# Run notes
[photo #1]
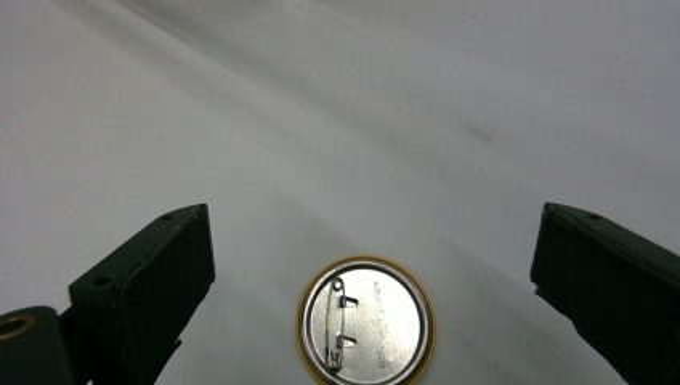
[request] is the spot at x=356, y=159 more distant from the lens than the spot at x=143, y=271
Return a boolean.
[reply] true
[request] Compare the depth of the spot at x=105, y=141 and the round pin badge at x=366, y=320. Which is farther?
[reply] the spot at x=105, y=141
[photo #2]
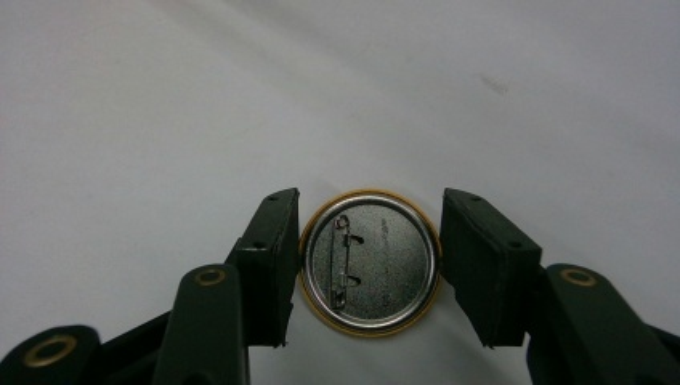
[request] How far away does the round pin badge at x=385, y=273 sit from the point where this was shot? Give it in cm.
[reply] 9.0 centimeters
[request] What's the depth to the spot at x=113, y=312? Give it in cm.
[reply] 10.7 centimeters
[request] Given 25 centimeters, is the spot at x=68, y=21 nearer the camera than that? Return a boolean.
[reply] true
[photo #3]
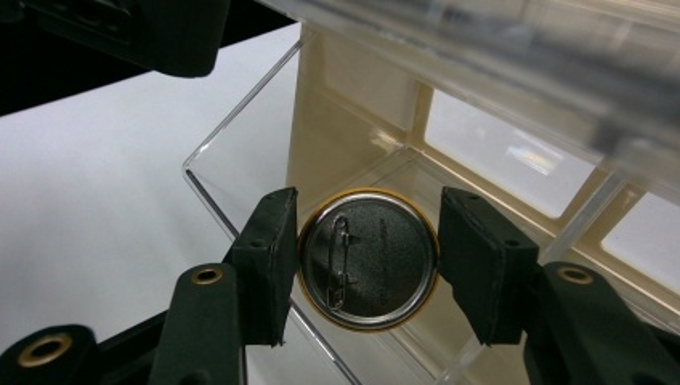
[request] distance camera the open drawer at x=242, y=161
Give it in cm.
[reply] 27.7 centimeters
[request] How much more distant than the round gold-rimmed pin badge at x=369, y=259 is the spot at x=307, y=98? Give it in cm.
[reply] 9.3 centimeters
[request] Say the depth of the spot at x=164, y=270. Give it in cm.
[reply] 20.8 centimeters
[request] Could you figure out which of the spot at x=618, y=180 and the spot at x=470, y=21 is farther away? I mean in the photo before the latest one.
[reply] the spot at x=470, y=21
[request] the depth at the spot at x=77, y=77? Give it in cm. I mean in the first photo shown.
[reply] 17.2 centimeters
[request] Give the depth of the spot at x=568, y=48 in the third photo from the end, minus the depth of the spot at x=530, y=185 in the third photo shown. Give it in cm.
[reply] -7.5 centimeters
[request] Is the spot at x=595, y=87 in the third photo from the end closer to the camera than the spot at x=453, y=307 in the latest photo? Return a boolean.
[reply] true
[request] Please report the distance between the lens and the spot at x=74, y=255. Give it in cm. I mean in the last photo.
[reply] 21.6 centimeters
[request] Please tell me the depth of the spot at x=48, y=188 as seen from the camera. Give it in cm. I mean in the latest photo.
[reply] 25.7 centimeters
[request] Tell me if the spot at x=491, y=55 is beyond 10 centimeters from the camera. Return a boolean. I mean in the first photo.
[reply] true
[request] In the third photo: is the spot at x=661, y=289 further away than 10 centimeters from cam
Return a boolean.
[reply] true
